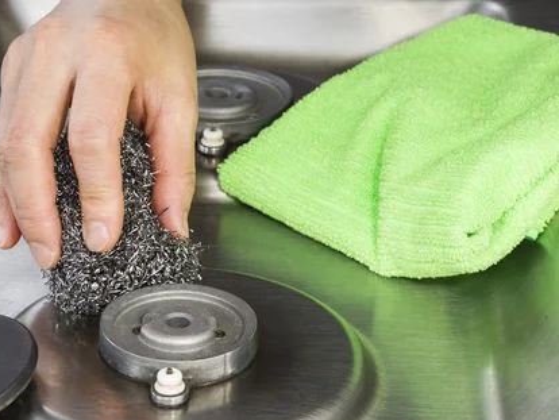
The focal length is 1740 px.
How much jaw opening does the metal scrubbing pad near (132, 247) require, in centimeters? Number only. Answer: 6.3
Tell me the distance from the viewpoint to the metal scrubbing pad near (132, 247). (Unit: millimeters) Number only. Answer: 785
